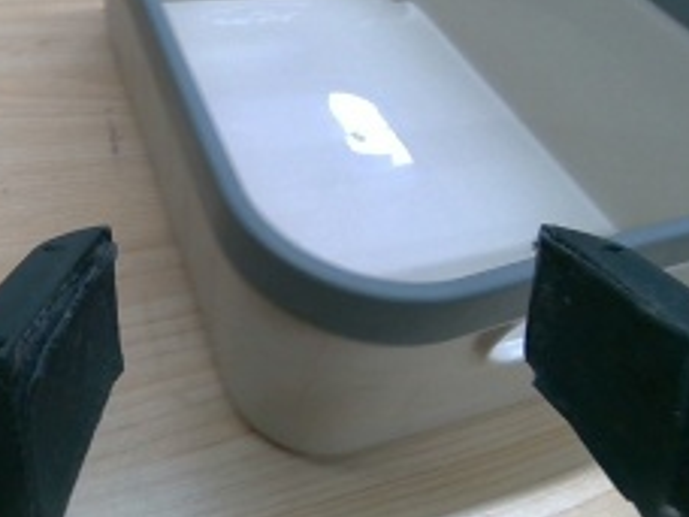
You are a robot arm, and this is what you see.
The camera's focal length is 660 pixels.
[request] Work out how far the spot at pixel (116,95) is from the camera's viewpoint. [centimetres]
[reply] Somewhere near 27.4 centimetres.
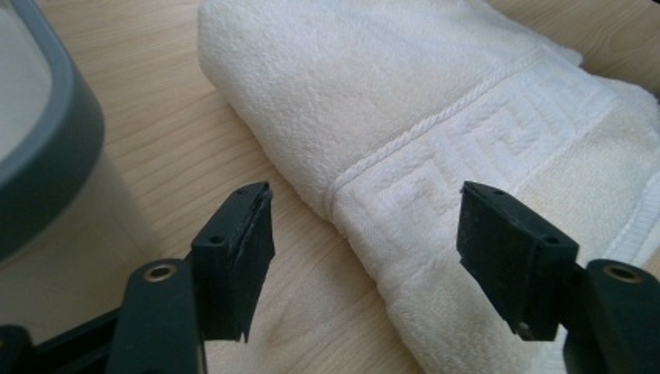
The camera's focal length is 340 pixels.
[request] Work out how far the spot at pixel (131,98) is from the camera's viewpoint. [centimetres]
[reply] Somewhere near 19.5 centimetres.
